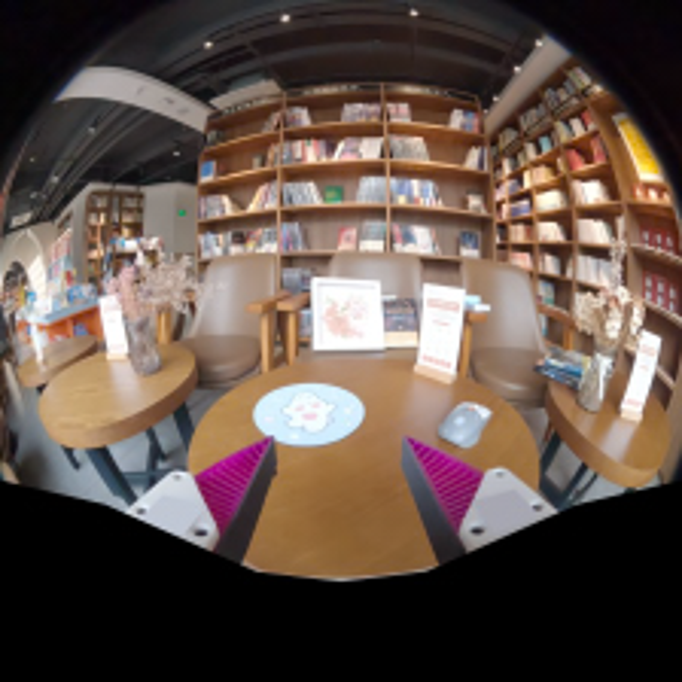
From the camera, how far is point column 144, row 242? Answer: 4308 mm
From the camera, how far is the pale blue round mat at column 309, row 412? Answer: 467 mm
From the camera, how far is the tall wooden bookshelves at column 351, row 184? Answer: 2054 mm
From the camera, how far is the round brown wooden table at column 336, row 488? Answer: 300 mm
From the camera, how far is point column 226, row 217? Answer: 2054 mm
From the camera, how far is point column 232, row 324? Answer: 1275 mm
